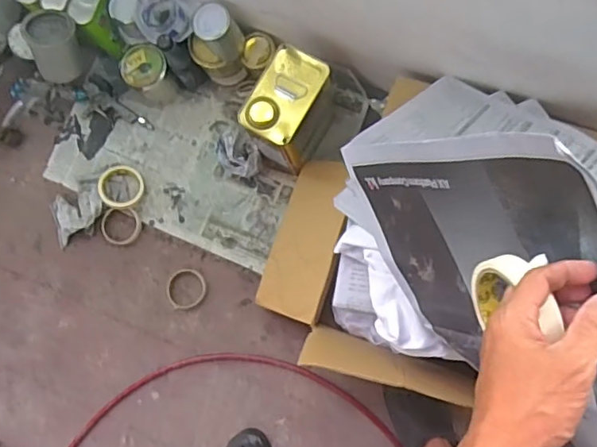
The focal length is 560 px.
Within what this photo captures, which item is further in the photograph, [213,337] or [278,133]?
[213,337]

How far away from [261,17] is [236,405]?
78.5 centimetres

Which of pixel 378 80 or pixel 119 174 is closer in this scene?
pixel 378 80

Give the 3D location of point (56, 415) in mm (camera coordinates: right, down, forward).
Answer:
(-540, 428, 1239)

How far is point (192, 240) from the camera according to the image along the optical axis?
4.031 ft

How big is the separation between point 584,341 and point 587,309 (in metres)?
0.027

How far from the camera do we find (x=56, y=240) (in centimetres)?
129.5

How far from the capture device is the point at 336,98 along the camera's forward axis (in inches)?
47.68

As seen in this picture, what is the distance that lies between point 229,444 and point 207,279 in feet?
1.127

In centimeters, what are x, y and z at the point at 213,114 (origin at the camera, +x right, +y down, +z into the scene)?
(-19.2, -24.6, 126.5)

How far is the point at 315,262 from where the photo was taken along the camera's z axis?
101.3 cm

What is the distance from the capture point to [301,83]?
99.0cm

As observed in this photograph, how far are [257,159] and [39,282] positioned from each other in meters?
0.584

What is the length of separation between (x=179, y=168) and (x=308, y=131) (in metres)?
0.327

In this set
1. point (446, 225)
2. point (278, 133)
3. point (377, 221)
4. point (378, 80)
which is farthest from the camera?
point (378, 80)

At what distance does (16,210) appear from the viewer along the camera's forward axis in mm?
1307

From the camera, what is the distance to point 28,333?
1255mm

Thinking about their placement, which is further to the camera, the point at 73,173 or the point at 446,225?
the point at 73,173

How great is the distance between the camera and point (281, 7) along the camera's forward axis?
984mm

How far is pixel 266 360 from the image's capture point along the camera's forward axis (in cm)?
117.6

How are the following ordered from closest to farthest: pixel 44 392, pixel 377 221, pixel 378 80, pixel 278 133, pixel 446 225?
pixel 446 225
pixel 377 221
pixel 278 133
pixel 378 80
pixel 44 392

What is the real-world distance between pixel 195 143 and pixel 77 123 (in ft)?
0.935

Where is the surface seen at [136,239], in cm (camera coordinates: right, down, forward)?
(-36.4, 3.6, 125.4)
